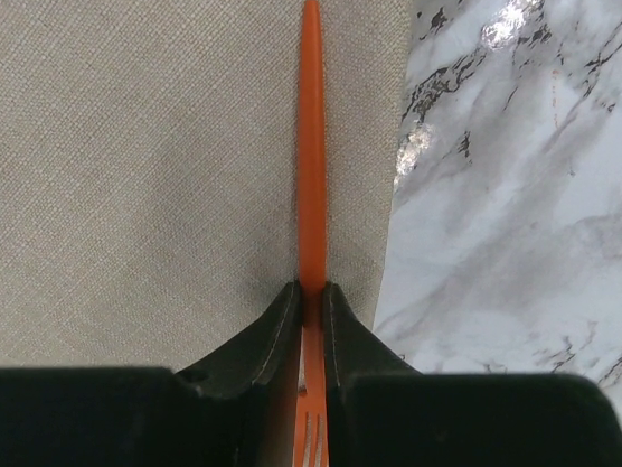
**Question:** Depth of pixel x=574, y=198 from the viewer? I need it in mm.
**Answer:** 138mm

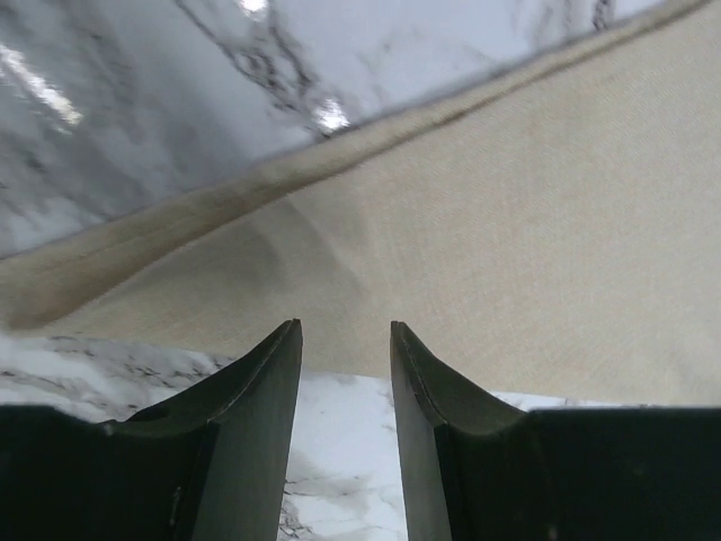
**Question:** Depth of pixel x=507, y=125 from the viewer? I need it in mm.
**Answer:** 163mm

